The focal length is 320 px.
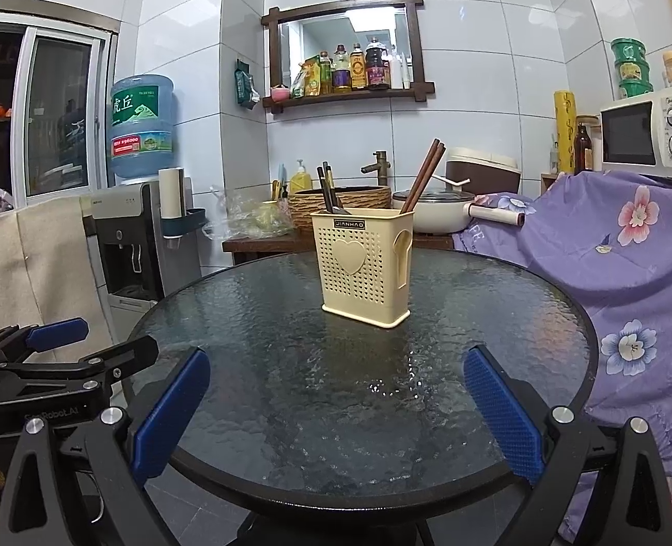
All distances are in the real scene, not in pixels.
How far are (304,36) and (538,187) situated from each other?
4.342 ft

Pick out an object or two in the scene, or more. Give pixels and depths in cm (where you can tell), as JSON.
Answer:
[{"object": "round glass table", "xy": [283, 414]}, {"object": "cream perforated utensil holder", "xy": [364, 266], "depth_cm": 43.1}]

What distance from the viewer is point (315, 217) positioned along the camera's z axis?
0.460m

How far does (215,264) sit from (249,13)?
1179 mm

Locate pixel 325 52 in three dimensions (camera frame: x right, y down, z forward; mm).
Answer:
(-48, -974, 1163)

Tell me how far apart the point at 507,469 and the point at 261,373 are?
279 millimetres

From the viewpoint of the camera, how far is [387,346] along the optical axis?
0.396 metres

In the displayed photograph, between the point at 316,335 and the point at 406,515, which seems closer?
the point at 406,515

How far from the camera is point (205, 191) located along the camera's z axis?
1127 millimetres

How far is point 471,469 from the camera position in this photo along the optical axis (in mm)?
198

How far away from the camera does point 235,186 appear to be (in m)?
1.182

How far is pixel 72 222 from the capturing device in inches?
34.65

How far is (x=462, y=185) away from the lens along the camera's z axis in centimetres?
104.9

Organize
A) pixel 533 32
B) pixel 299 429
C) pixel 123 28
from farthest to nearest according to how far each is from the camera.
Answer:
1. pixel 533 32
2. pixel 123 28
3. pixel 299 429

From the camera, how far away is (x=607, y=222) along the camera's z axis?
65.4cm

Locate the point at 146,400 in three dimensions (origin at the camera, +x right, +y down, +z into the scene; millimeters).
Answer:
(-58, 40, 80)

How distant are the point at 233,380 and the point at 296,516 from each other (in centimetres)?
18.8

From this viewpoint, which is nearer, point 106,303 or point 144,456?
point 144,456
